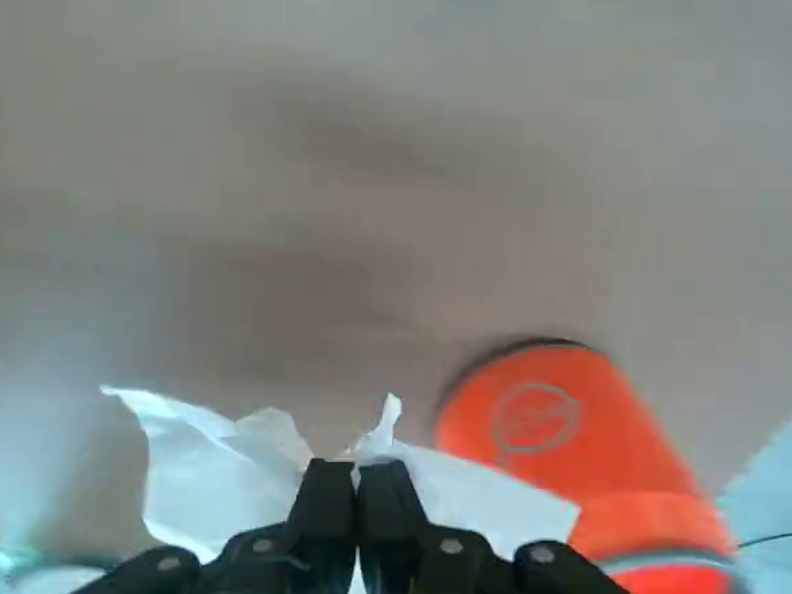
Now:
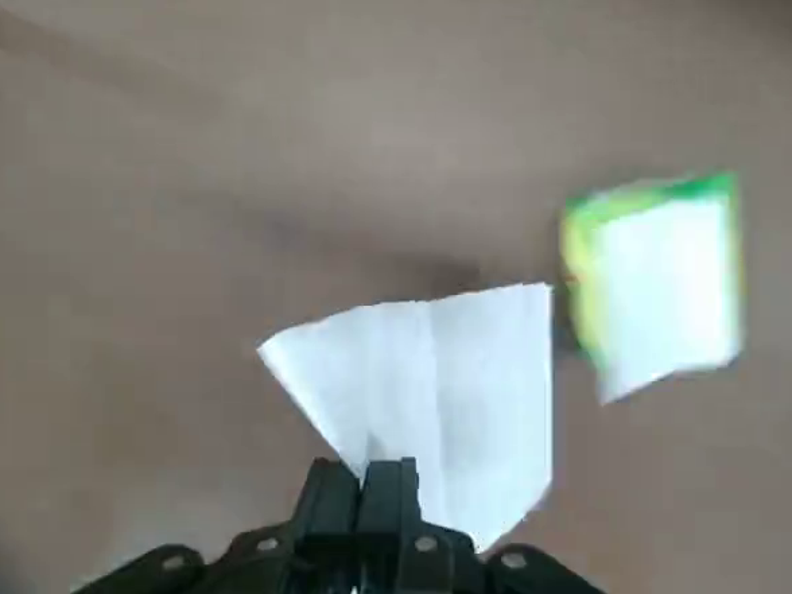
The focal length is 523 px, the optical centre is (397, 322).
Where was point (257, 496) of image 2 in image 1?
[125, 214]
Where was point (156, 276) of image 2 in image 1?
out of view
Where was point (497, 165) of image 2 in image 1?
out of view
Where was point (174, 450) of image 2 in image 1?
out of view
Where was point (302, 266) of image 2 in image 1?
out of view
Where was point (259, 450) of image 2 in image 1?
[113, 147]
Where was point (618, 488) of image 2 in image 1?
[579, 177]
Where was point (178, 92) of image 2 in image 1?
out of view
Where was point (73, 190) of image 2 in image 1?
out of view
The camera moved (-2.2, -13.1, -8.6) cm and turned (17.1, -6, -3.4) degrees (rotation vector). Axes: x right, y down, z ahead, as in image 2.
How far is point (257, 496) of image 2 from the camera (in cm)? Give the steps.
Same point in image 1: (125, 214)
Lens distortion: small
With the camera's turn undone = (125, 214) rotated by (-17.1, 6, 3.4) degrees = (198, 360)
Parallax in y = 360 − 496 = -136 px
Pixels from centre = 360 − 322 = 38 px
Depth = (focal length × move down − pixels from centre × move ahead) / parallax = (523 × (-13.1) − 38 × (-8.6)) / (-136) = (-6851.3 − (-326.8)) / (-136) = -6524.5 / (-136) = 48.0 cm
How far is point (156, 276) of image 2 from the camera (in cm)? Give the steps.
Same point in image 1: out of view, so can't triangulate
Depth by eye ≈ 42.5 cm
